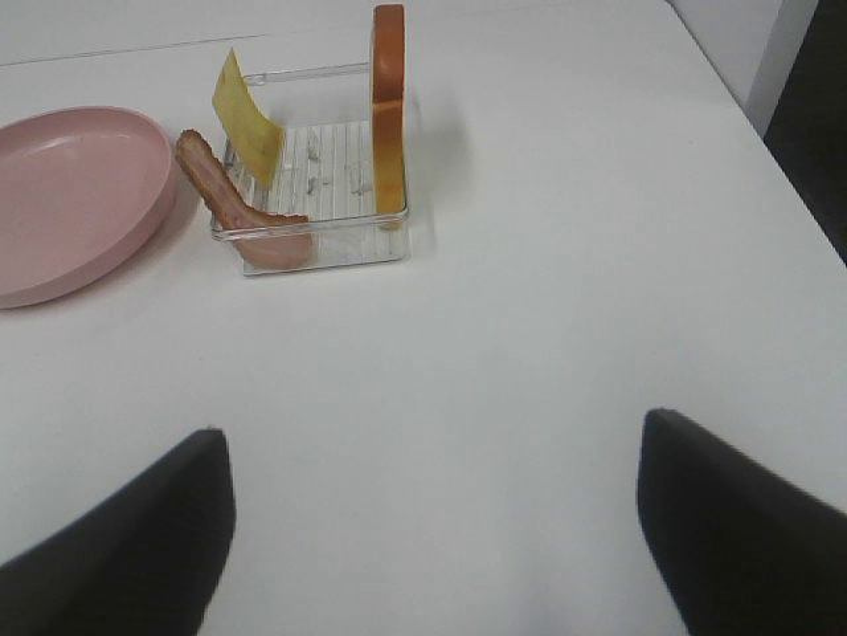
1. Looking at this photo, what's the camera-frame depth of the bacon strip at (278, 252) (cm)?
45.3
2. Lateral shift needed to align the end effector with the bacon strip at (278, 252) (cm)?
left: 9.7
